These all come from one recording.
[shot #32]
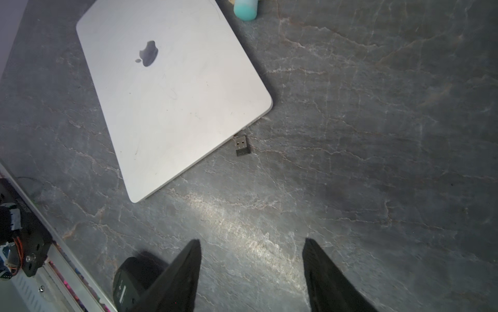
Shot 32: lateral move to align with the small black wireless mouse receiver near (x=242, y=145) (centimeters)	1.0 to the left
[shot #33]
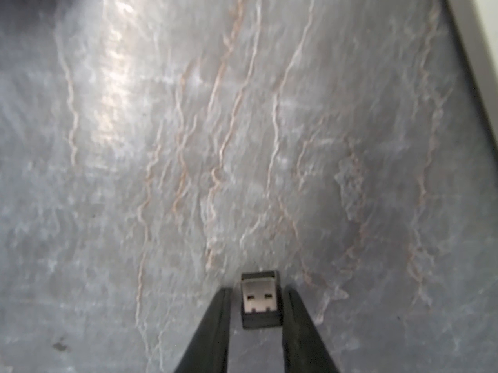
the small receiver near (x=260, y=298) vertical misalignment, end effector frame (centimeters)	0.8 up
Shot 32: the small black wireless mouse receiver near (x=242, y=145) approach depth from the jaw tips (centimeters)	10.8
